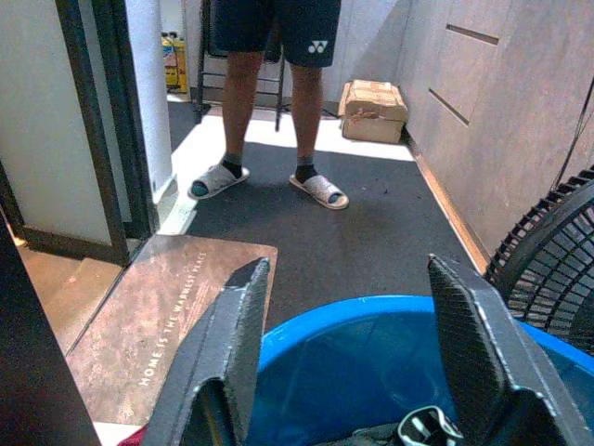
Kindly provide the distance between the point at (129, 413) and the point at (219, 173). I need it in millimeters. No need to be exact. Leave out the unit.
=> 792
Can you measure the point at (362, 362) to the point at (314, 227)? I need it in millimeters. No need to be exact. Leave out the unit.
=> 928
Check which of the point at (217, 315) and the point at (129, 413) is farther from the camera.
=> point at (129, 413)
From the camera, how far is the point at (314, 227)? I need it in millimeters. No need to be exact. Leave out the unit.
=> 1189
How far back from the lens is the point at (68, 115)? I need it in millimeters. No need to be exact. Leave out the unit.
=> 792
Check if the point at (362, 362) is closer to camera than the point at (445, 98). Answer yes or no.
=> Yes.
